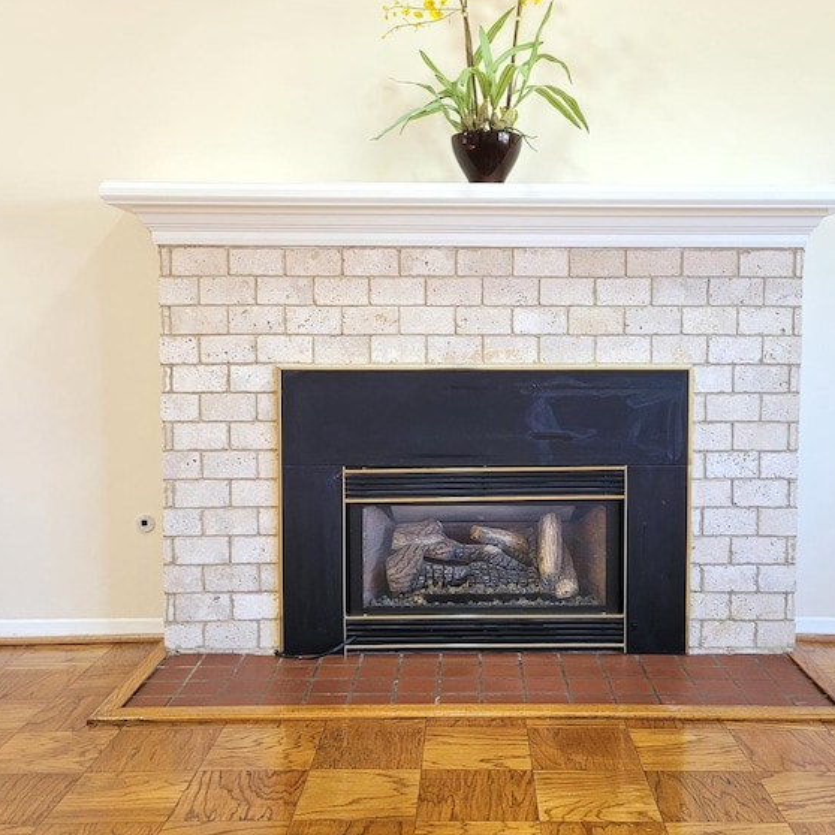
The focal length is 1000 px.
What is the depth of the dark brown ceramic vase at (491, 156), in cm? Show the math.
Edge pixels: (451, 142), (522, 142)
Real size: about 19.1 cm
Size in pixels = 522 - 451 = 71 px
Distance = focal length * real size / size in pixels = 1000 * 19.1 / 71 = 269.0 cm
